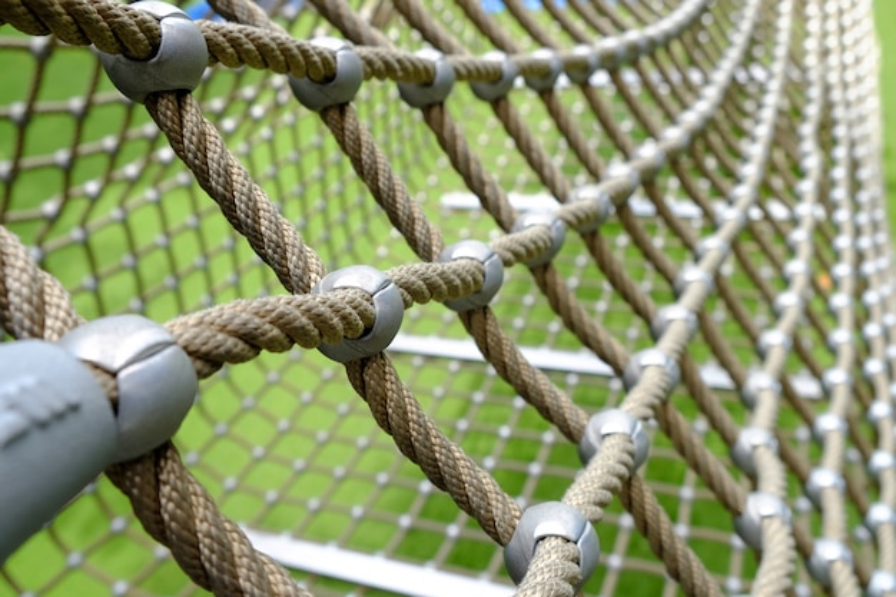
Input: What's the camera's distance to the metal clamp near (139, 377) (centimetres)? No need to be exact. Digits only.
Output: 38
